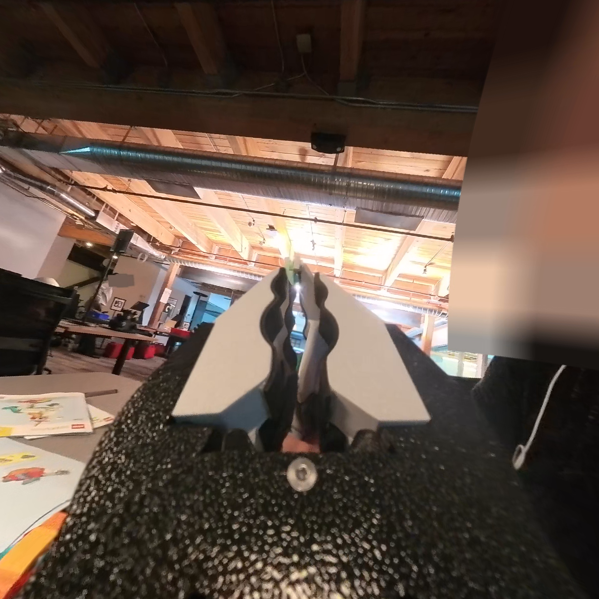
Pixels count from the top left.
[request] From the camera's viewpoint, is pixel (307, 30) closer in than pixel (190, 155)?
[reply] yes
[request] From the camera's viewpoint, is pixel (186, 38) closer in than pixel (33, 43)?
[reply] yes
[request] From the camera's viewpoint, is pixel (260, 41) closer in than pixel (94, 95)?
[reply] yes
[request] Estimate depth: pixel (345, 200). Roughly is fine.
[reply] 2.6 metres
